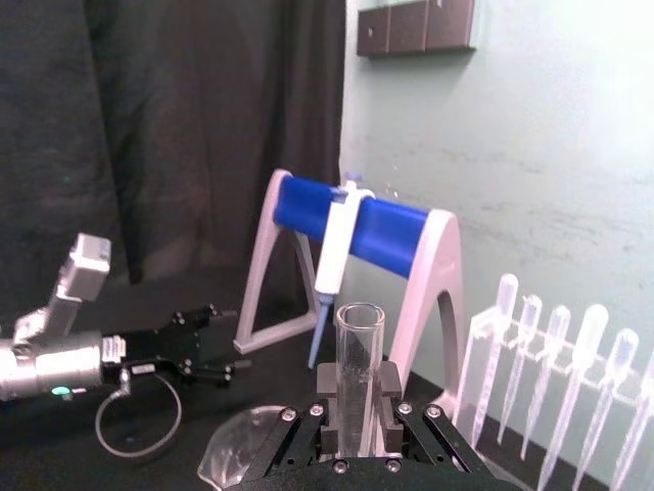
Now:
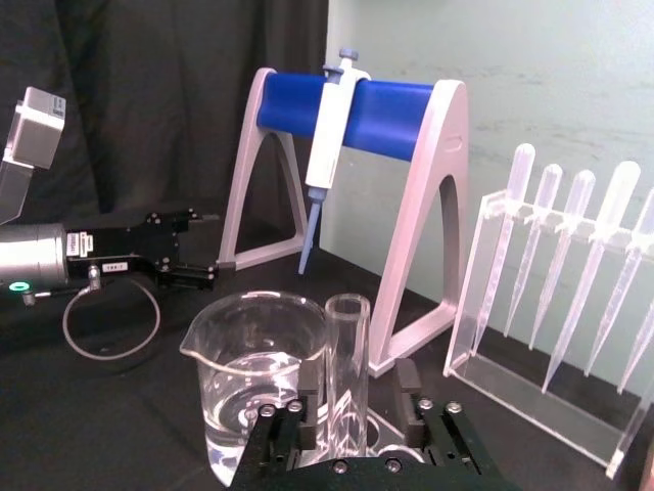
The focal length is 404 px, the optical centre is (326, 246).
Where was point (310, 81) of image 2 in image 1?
[320, 190]
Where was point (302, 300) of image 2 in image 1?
hidden
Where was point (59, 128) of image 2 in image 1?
[104, 270]
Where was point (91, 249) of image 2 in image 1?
[123, 353]
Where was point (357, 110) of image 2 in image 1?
[362, 225]
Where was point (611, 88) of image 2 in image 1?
[606, 181]
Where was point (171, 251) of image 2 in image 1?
[193, 351]
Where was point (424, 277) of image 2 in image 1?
[436, 344]
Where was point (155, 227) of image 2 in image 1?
[180, 326]
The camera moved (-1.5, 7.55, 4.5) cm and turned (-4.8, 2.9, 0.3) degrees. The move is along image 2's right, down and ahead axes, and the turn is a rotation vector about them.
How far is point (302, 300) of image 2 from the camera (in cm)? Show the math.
In image 1: hidden, so can't triangulate
Estimated depth ≈ 30.6 cm
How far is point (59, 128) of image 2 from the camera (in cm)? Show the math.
In image 1: (104, 270)
Lens distortion: small
Corrected for the turn = (104, 270) rotated by (4.8, -2.9, -0.3) degrees = (77, 238)
Shift in y = 238 - 128 = 110 px
Pixels from centre = 238 - 246 = -8 px
Depth = (focal length × move down - pixels from centre × move ahead) / shift = (404 × 7.55 - (-8) × 4.5) / 110 = (3050.2 - (-36)) / 110 = 3086.2 / 110 = 28.1 cm
